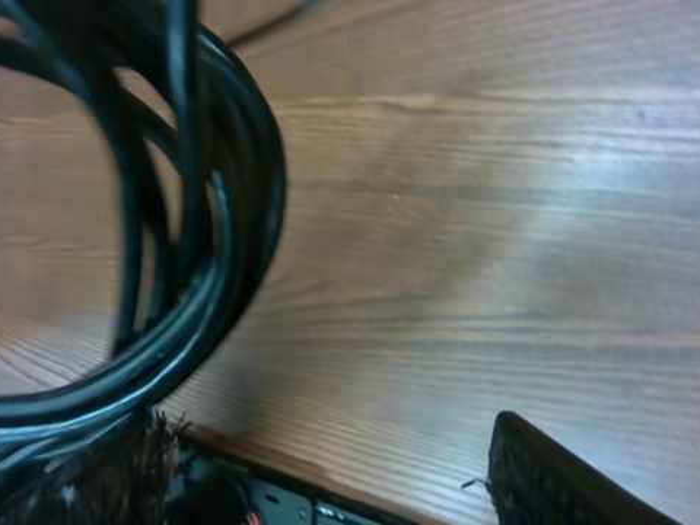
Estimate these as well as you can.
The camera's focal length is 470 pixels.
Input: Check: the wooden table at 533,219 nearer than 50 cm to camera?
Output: Yes
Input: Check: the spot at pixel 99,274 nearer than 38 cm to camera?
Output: No
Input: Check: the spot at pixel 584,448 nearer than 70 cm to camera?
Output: Yes
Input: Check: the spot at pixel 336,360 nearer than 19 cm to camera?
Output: No
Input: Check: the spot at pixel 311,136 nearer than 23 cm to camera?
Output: No
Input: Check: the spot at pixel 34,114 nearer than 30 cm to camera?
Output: No
